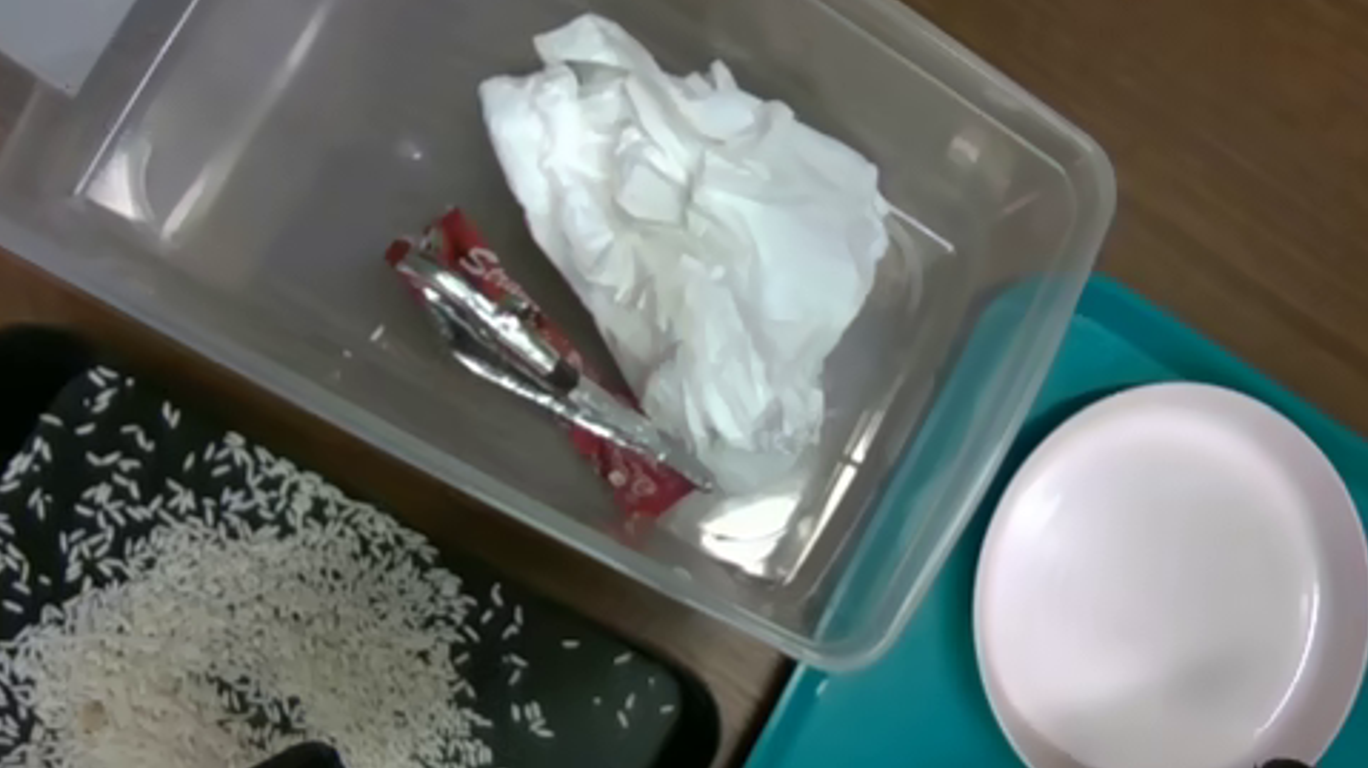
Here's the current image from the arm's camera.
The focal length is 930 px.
Q: Grasp planning: width of the white napkin in inches? Reply in plain English.
A: About 4.3 inches, judging by the image.
Q: How far back from the lens is the red wrapper in inches? Reply in plain English.
A: Maybe 11.9 inches.
